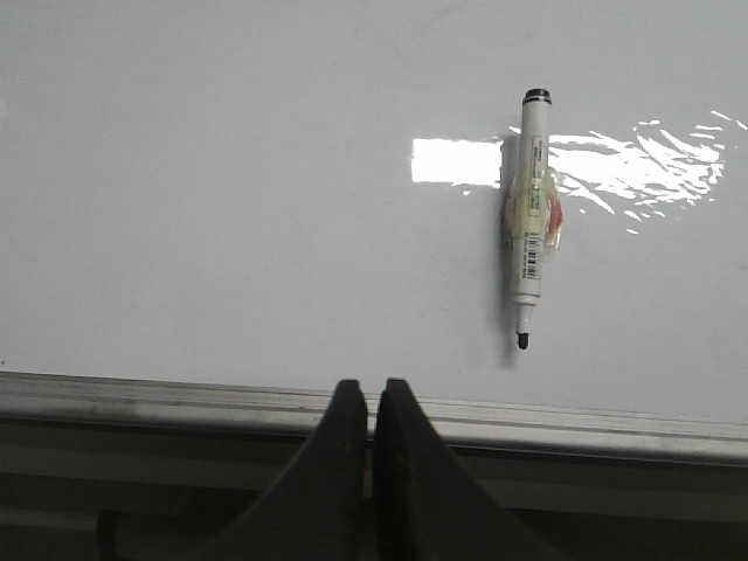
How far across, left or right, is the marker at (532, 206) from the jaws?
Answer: 8.3 cm right
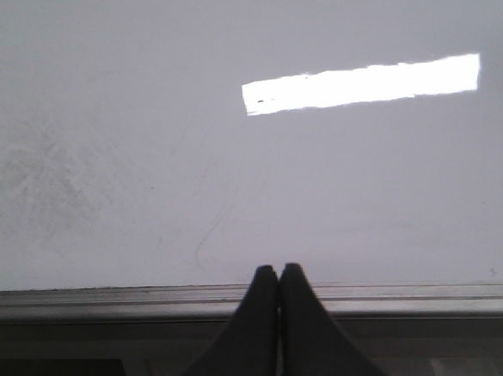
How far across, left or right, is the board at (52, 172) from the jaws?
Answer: 16.7 cm left
